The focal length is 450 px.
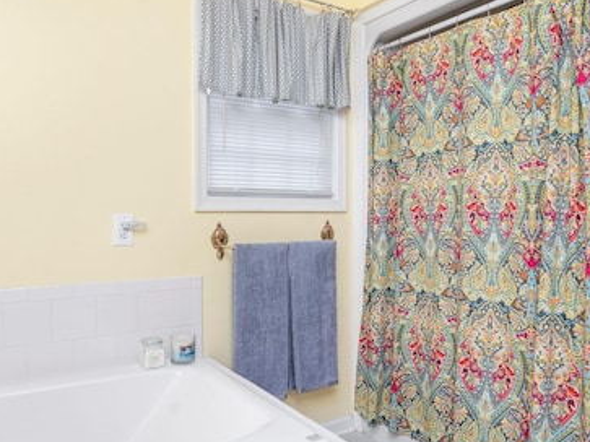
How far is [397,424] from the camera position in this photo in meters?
2.24

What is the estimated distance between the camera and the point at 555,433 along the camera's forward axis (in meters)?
1.61

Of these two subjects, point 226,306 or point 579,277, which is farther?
point 226,306

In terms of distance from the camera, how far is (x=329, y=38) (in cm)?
229

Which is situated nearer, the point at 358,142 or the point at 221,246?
the point at 221,246

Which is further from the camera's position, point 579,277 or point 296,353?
point 296,353

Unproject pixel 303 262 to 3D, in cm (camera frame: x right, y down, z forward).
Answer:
(3, 20, 217)

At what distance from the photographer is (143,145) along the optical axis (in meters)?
1.86

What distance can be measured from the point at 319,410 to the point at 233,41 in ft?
6.09

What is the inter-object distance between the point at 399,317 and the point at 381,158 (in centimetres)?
81

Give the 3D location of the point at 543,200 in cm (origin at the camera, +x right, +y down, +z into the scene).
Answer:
(90, -7, 169)

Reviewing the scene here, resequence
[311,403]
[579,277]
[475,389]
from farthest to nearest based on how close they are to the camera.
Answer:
[311,403]
[475,389]
[579,277]

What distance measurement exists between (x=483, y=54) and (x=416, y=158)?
20.2 inches

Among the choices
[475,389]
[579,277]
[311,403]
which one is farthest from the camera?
[311,403]

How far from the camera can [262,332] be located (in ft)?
6.74

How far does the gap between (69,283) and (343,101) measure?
1.53 m

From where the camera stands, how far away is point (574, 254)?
1.60 metres

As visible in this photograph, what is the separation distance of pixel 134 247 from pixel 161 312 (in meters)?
0.30

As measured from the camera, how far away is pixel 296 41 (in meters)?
2.17

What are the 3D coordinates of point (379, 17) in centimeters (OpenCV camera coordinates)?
(42, -103, 233)

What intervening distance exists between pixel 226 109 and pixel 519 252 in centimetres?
138

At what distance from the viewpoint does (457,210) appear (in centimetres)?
200

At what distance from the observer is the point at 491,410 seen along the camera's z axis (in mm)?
1826
